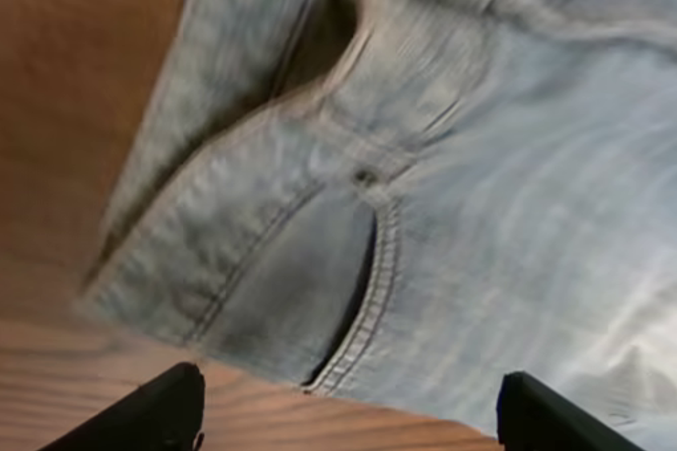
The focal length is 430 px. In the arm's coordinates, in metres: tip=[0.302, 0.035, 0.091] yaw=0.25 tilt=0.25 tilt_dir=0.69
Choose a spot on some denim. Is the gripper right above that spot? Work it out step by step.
Denim: pixel (446, 199)
Spot straight below the gripper: (299, 230)
Error right in the image: about 0.070 m
Error up in the image: about 0.010 m
Image right, in the arm's axes = (cos(yaw), sin(yaw)) = (cos(0.25), sin(0.25)) = (0.969, 0.247)
Image up, in the arm's axes = (-sin(yaw), cos(yaw)) = (-0.247, 0.969)
Move = error right * image right + error up * image up = 0.070 * (0.969, 0.247) + 0.010 * (-0.247, 0.969) = (0.065, 0.027) m
New position = tip + move = (0.302, 0.035) + (0.065, 0.027) = (0.367, 0.062) m
Length of the move = sqrt(0.065^2 + 0.027^2) = 0.070 m
Lined up (within 0.02 m)? 0.070 >= 0.02, so no
